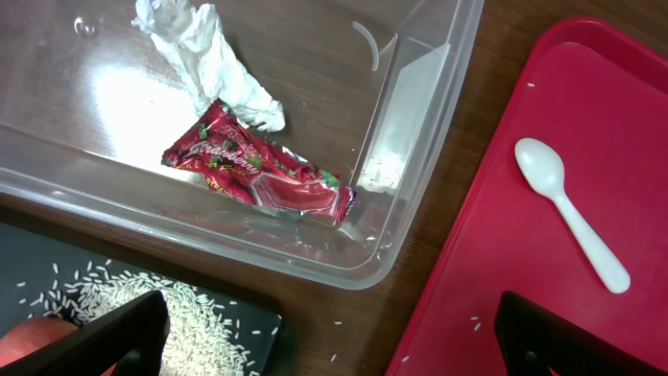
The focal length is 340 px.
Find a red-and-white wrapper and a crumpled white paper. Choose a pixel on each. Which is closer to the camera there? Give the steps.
Red-and-white wrapper: pixel (256, 170), depth: about 23.5 cm
Crumpled white paper: pixel (209, 57), depth: about 21.2 cm
Comparison: 21.2 < 23.5
Closer to the camera: crumpled white paper
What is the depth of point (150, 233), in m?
0.142
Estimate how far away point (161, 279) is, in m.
0.234
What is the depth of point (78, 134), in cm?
22.7
